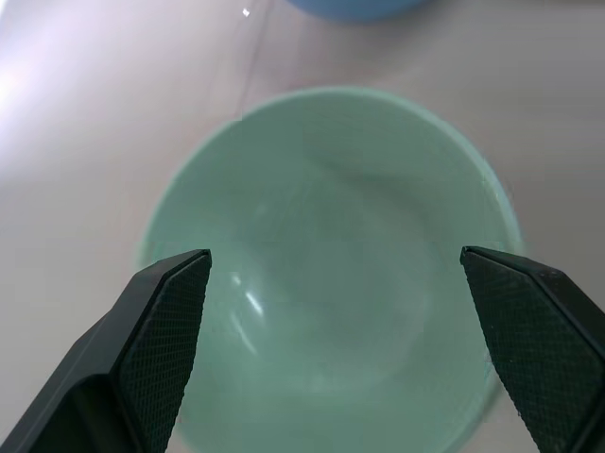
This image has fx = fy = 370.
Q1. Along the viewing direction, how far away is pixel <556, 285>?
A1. 7.0 cm

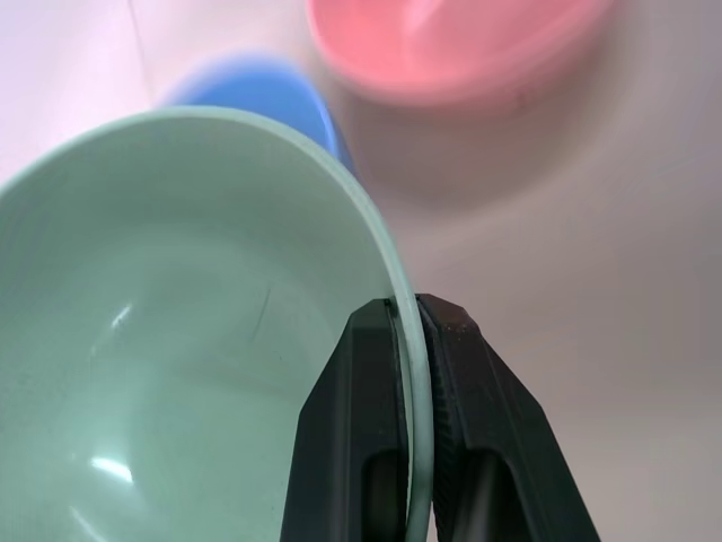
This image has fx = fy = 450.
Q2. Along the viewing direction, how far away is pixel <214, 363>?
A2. 12.8 cm

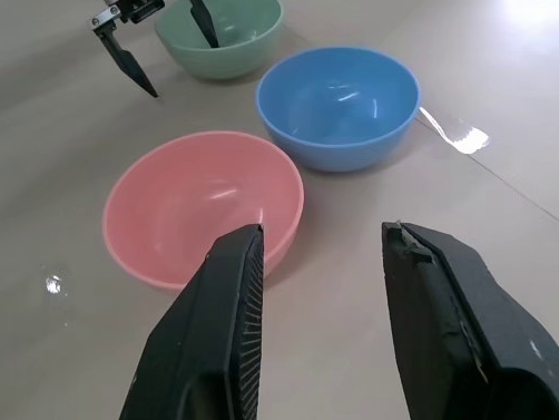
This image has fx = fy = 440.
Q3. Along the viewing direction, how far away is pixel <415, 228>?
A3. 8.6 cm

